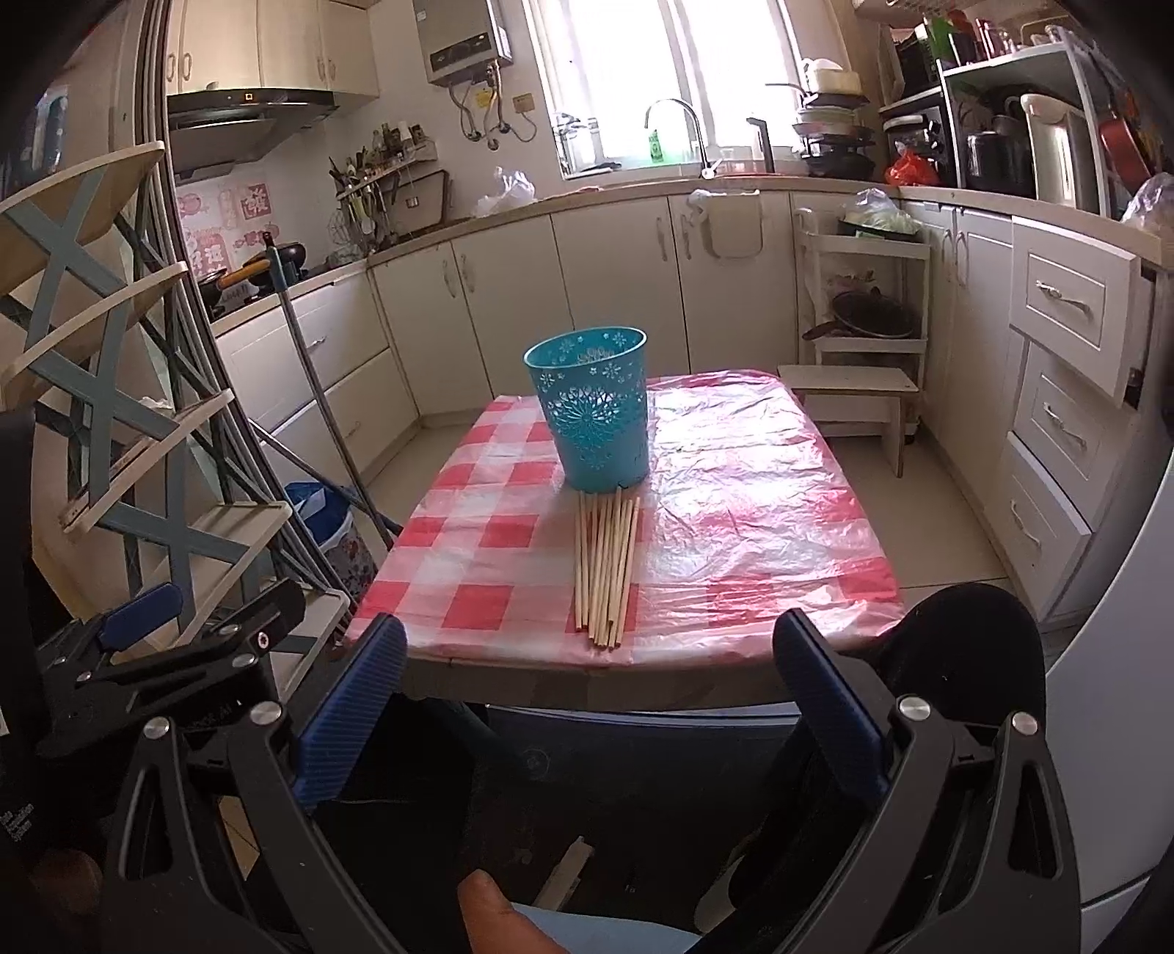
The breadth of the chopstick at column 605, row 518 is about 5.4 centimeters.
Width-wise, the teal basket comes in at 10.8 centimeters.
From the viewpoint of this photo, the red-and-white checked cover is 42.5 centimeters away.
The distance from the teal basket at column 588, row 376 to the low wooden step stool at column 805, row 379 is 86.0 centimeters.
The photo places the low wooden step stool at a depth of 105.0 centimeters.
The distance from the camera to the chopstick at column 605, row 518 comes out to 47.1 centimeters.
